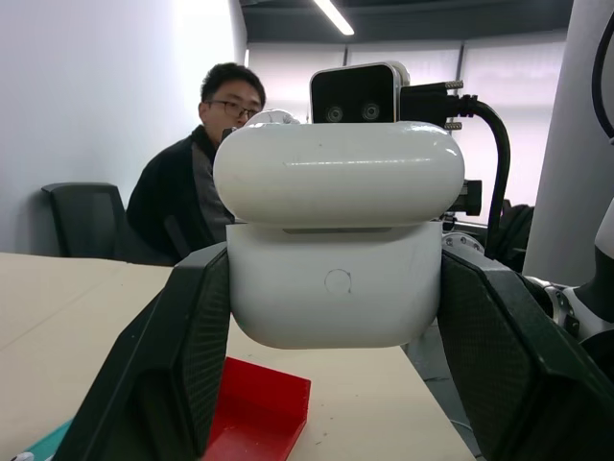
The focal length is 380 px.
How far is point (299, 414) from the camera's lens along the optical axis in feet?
1.061

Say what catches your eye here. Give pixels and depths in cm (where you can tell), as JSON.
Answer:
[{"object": "case", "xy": [335, 288], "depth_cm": 8.4}, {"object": "person", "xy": [207, 164]}]

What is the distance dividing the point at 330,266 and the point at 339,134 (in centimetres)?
2.9

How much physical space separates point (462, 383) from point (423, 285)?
0.022 meters

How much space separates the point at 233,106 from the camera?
95.9cm

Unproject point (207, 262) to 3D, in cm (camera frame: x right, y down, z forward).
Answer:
(-2.1, 0.7, 8.2)

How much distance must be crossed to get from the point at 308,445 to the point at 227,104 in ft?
2.766

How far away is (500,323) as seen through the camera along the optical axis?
65mm

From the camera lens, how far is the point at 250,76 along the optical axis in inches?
38.27

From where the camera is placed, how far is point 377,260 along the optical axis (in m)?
0.084

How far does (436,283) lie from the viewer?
0.286ft

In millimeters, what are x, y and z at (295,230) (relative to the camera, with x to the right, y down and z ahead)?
(-2, 0, 86)

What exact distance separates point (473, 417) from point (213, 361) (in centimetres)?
5.2

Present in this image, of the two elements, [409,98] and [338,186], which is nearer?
[338,186]

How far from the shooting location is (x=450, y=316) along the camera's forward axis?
0.086 meters

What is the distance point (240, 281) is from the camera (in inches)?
3.44

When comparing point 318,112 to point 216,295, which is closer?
point 216,295
